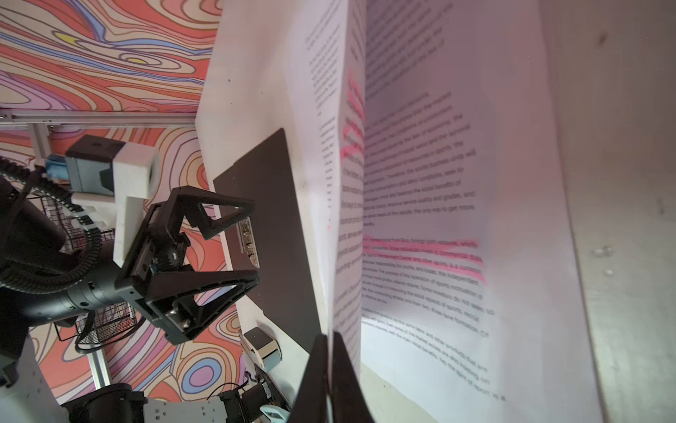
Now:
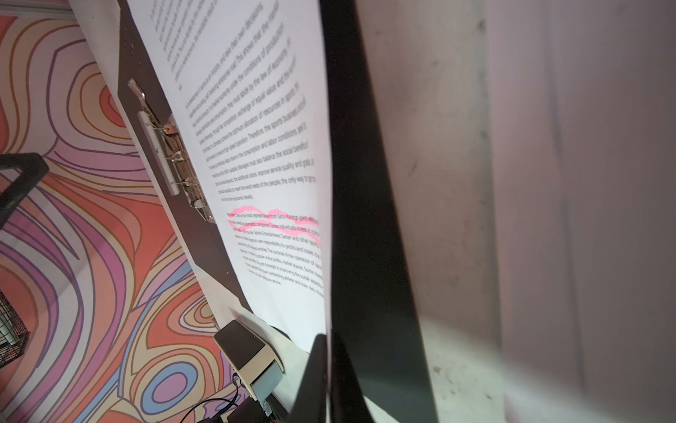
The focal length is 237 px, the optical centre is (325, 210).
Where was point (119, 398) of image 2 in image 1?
[170, 374]
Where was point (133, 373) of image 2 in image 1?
[181, 358]
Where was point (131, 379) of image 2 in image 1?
[179, 362]
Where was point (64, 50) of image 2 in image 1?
[185, 144]
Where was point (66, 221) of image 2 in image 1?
hidden
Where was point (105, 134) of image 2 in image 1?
hidden
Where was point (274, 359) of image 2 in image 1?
[277, 348]
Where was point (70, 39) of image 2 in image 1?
[189, 138]
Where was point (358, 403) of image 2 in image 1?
on the gripper
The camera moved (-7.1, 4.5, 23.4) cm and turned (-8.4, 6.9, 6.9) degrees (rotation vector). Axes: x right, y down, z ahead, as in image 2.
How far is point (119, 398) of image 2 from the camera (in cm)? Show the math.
In image 1: (170, 374)
Lens distortion: small, but non-square pixels can throw off triangulation
Depth ~ 52.9 cm
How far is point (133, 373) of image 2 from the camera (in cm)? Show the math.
In image 1: (181, 358)
Lens distortion: small, but non-square pixels can throw off triangulation
Depth ~ 54.5 cm
